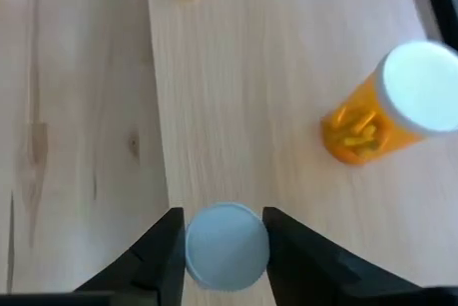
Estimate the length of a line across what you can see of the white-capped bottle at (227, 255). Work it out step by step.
Actual span ~ 2.6 cm
Edge pixels: (227, 202), (227, 291)
Span in the image = 291 - 202 = 89 px
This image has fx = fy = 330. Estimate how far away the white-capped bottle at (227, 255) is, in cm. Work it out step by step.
Depth = focal length * actual span / span in the image = 330 * 2.6 / 89 = 9.6 cm
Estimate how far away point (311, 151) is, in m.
0.20
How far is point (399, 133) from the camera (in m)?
0.15
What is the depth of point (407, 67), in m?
0.14
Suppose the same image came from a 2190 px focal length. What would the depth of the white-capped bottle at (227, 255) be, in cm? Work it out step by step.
Depth = focal length * actual span / span in the image = 2190 * 2.6 / 89 = 64.0 cm
